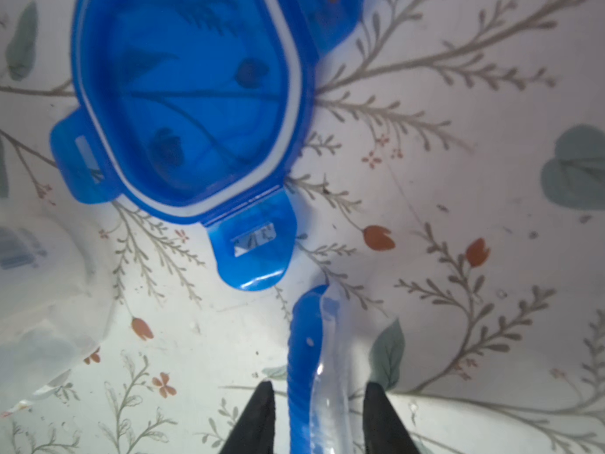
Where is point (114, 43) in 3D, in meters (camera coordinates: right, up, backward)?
(-0.065, 0.059, -0.107)

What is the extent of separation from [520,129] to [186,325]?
132mm

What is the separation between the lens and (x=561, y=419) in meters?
0.081

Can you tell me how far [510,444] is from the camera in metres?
0.088

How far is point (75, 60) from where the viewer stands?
0.107 m

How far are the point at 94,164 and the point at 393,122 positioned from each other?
112 millimetres

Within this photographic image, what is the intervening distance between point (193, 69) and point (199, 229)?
51mm

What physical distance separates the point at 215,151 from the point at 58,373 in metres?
0.115

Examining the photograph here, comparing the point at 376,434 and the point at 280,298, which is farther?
the point at 280,298

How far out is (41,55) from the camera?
0.123m

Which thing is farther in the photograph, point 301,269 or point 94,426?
point 94,426

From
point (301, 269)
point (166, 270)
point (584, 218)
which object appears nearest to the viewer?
point (584, 218)

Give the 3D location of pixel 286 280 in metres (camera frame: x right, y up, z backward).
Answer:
(-0.005, -0.018, -0.104)

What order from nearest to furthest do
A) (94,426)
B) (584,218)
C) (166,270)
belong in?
(584,218), (166,270), (94,426)

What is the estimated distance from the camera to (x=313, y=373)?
0.089 m

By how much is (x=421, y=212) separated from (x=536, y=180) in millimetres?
29

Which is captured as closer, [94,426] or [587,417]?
[587,417]

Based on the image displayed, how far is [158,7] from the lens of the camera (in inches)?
3.91

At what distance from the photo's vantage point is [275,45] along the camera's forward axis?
87 mm

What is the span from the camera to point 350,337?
100 millimetres

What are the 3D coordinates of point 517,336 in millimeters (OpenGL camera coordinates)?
(63, -30, -81)

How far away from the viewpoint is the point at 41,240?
0.408ft

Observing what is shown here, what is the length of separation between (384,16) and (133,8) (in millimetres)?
83
